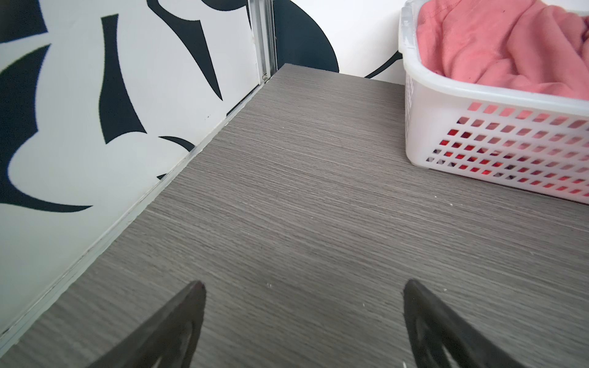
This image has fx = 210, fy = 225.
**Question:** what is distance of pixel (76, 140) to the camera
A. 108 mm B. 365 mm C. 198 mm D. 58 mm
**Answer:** C

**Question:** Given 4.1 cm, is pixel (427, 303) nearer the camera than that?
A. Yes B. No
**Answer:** B

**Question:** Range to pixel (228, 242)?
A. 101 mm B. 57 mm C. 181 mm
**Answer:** C

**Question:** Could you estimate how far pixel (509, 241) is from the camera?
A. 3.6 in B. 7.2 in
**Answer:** B

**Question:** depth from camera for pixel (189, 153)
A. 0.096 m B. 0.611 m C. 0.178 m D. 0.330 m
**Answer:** D

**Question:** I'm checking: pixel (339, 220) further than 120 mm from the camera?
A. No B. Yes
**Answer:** B

